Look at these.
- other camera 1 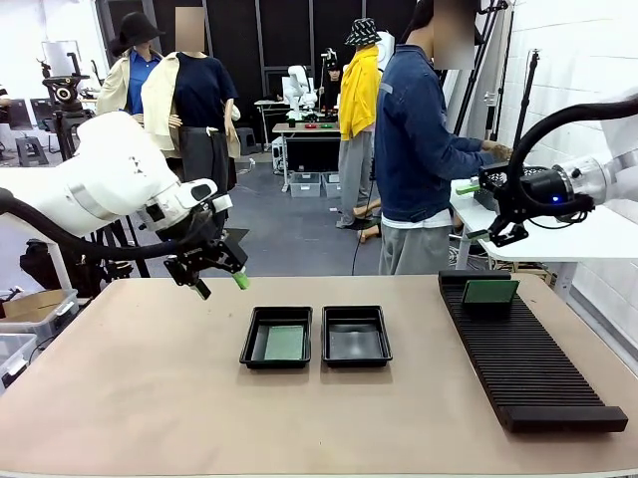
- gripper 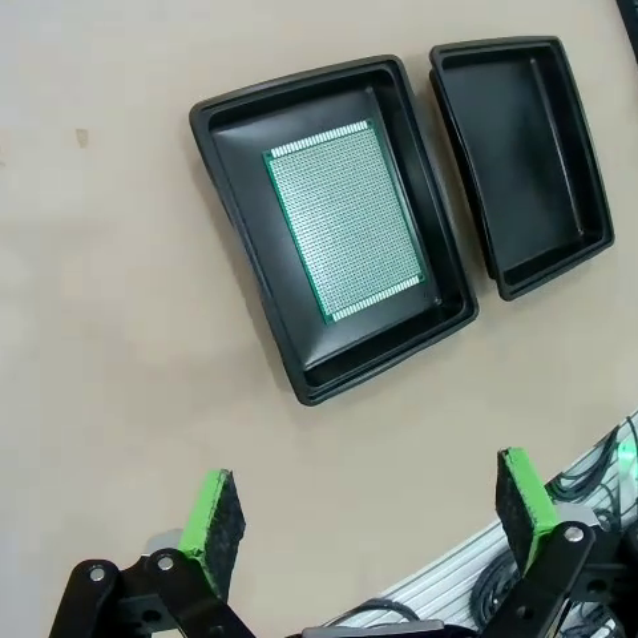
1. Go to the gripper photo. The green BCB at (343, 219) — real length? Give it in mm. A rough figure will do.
118
